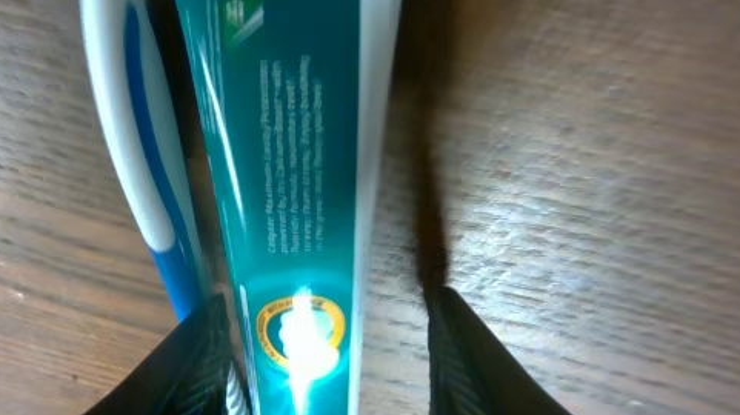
Query: To center the toothbrush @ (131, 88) on the gripper's axis, what sideways and vertical motion is required? Reply in plain English.
Result: 2.7 cm to the left and 4.6 cm up to line up with the toothbrush.
